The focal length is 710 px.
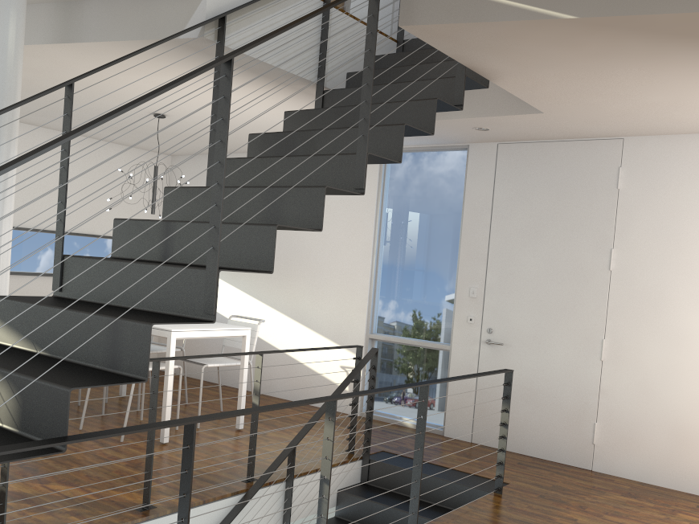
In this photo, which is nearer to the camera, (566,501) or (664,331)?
(566,501)

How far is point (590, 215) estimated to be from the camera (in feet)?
15.6

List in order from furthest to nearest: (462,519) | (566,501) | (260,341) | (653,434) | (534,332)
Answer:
(260,341), (534,332), (653,434), (566,501), (462,519)

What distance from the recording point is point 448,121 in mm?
4650

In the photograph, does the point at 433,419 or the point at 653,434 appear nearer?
the point at 653,434

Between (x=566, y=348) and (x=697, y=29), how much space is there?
8.35 ft

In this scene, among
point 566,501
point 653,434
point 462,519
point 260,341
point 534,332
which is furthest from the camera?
point 260,341

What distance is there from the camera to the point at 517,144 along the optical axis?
5.09 metres

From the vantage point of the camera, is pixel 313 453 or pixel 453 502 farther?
pixel 313 453

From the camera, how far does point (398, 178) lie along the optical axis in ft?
18.9

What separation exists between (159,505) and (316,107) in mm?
2220

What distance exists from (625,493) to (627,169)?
2030 mm

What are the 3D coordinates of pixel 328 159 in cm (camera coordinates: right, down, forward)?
(-9, -42, 295)

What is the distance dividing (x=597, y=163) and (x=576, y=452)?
193 centimetres

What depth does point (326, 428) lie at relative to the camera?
106 inches

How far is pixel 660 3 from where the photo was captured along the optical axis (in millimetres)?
2588

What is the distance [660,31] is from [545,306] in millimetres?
2449

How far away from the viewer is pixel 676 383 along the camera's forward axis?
436 cm

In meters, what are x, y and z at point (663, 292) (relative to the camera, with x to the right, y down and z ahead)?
(1.97, 0.19, 4.44)

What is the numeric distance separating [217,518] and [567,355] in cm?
256

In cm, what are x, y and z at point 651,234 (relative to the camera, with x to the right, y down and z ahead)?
(192, -18, 451)

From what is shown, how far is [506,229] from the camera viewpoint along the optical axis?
16.7 ft

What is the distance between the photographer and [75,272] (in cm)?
270
